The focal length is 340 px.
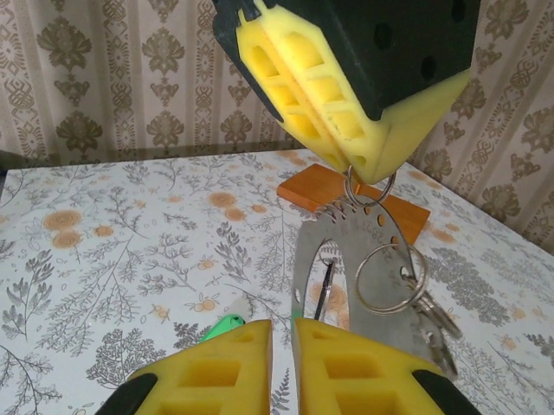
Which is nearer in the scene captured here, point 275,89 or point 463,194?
point 275,89

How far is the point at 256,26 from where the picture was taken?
0.082 m

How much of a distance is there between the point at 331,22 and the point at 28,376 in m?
0.321

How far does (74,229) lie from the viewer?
0.396 m

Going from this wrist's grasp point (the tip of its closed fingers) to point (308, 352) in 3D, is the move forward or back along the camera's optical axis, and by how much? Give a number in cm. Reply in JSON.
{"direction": "back", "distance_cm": 2.2}

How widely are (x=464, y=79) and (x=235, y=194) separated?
1.444 feet

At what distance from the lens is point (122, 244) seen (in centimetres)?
38.9

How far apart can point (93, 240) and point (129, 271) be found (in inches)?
2.70

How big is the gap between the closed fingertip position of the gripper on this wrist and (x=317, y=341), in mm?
20

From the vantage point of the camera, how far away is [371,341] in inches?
2.96

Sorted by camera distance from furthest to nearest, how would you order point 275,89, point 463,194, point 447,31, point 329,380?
point 463,194, point 275,89, point 447,31, point 329,380

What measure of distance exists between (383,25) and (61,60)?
58.5 cm

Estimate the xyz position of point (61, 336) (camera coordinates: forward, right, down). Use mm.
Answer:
(285, -185, 110)

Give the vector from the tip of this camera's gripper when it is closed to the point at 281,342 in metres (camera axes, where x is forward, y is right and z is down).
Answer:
(0.220, 0.001, 0.090)

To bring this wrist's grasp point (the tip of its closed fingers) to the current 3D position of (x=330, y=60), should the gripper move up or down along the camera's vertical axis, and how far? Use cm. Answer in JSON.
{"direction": "up", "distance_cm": 6.8}

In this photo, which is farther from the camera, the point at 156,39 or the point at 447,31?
the point at 156,39

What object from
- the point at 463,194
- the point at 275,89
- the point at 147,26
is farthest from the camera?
the point at 463,194

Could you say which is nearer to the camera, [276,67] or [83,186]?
[276,67]

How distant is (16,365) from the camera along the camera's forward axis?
26.0cm

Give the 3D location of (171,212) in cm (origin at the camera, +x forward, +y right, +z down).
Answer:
(45.5, -14.5, 0.7)

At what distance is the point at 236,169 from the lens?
58.0cm

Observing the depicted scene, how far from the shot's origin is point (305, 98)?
94 millimetres

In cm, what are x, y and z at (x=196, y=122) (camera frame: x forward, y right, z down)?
(65.4, -16.0, -16.5)

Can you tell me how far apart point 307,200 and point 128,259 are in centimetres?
25.6

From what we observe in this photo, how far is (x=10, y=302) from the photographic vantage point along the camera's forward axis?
0.304 m

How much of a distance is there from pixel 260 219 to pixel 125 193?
0.639ft

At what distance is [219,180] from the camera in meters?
0.543
